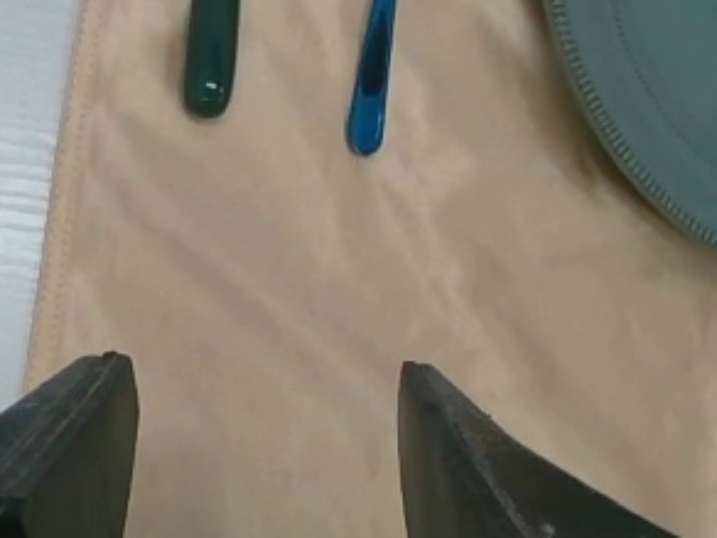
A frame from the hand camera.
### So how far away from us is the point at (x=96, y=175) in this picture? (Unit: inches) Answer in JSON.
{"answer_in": 10.8}

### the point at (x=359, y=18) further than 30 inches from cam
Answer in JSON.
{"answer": false}

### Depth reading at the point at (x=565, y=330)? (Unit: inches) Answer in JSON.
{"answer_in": 12.6}

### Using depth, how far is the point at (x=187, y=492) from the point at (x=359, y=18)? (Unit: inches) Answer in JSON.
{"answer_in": 6.1}

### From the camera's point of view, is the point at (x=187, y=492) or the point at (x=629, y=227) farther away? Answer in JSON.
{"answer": "point at (x=629, y=227)"}

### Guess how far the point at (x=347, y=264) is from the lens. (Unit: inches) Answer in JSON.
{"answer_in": 11.7}

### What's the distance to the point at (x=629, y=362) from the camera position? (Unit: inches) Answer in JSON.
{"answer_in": 12.8}

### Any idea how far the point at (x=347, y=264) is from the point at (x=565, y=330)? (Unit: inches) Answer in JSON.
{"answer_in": 3.0}

